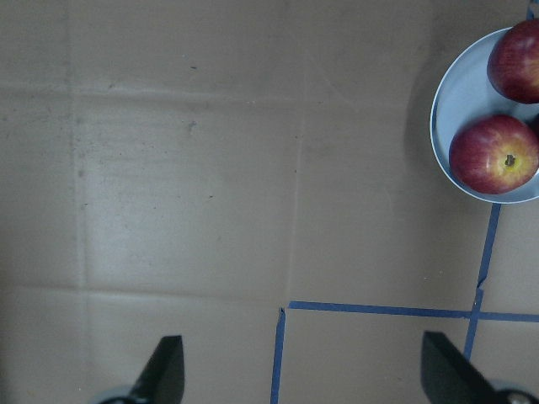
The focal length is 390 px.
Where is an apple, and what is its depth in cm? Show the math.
Position in the image: (494, 151)
Edge pixels: (493, 115), (493, 194)
Size in the image = 194 - 115 = 79 px
Physical size: about 7.6 cm
Distance = focal length * physical size / size in the image = 390 * 7.6 / 79 = 37.5 cm
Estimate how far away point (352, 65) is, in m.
0.42
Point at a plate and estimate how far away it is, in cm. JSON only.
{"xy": [466, 97], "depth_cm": 41.7}
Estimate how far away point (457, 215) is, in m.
0.45
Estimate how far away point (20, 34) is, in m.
0.41
